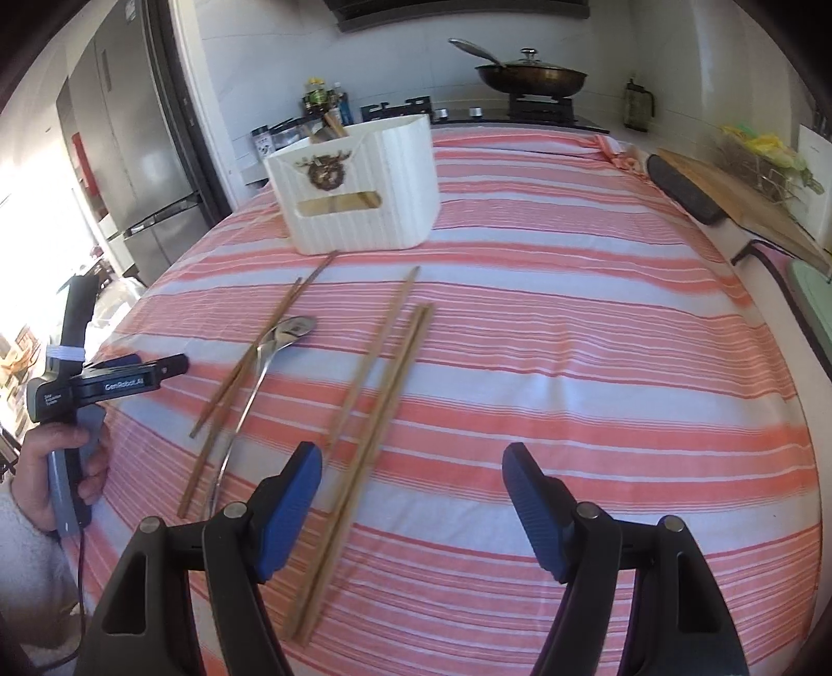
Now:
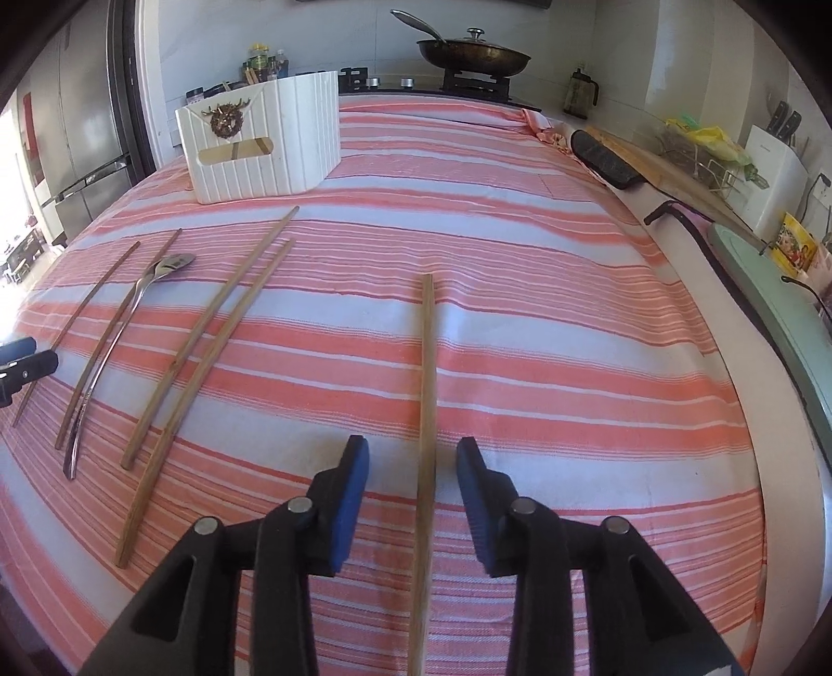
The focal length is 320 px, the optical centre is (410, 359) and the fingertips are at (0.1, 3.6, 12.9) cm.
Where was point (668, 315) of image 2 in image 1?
[758, 365]
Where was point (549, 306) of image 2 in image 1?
[667, 371]
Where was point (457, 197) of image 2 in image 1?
[567, 250]
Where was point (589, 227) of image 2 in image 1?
[686, 275]
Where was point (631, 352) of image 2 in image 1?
[731, 409]
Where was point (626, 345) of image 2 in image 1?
[727, 403]
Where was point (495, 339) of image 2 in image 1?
[628, 411]
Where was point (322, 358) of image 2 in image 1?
[485, 438]
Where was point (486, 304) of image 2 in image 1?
[617, 375]
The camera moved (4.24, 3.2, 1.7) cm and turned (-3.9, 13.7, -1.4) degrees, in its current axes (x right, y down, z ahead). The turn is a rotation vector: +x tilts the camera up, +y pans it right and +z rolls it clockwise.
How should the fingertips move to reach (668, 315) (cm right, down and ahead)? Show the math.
In image 1: (758, 365)
Lens distortion: too large to triangulate
Depth by eye: about 17.7 cm
Right of the camera: about 19.1 cm
Down from the camera: about -3.3 cm
From the fingertips = (right, down, depth) - fingertips = (19.1, -3.3, 17.7) - (0.1, 3.6, 12.9) = (19.0, -6.9, 4.8) cm
If I closed now, would that point be between the fingertips? no
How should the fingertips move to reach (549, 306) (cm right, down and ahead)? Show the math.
In image 1: (667, 371)
Lens distortion: too large to triangulate
Depth by eye: about 18.2 cm
Right of the camera: about 8.6 cm
Down from the camera: about -3.3 cm
From the fingertips = (right, down, depth) - fingertips = (8.6, -3.3, 18.2) - (0.1, 3.6, 12.9) = (8.5, -6.9, 5.3) cm
If I closed now, would that point be between the fingertips? no
